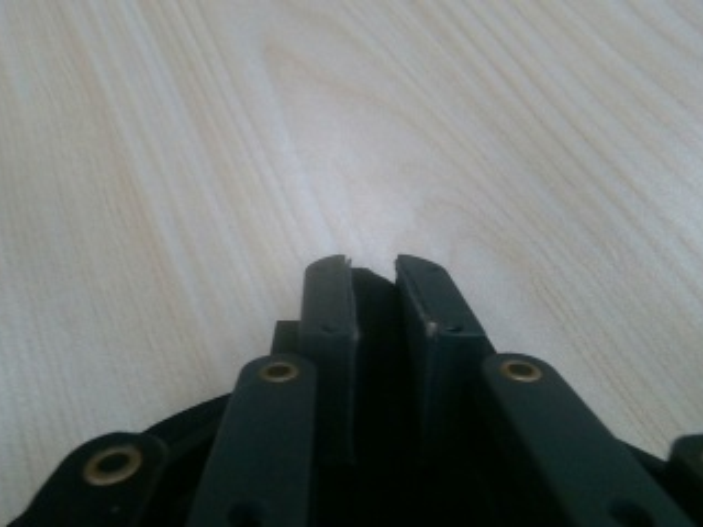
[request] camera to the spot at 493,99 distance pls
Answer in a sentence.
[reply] From where the picture was taken, the spot at 493,99 is about 15.0 centimetres away.
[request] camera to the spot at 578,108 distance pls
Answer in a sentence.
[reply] From where the picture was taken, the spot at 578,108 is about 14.9 centimetres away.
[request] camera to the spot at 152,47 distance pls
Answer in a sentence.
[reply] From where the picture was taken, the spot at 152,47 is about 15.3 centimetres away.
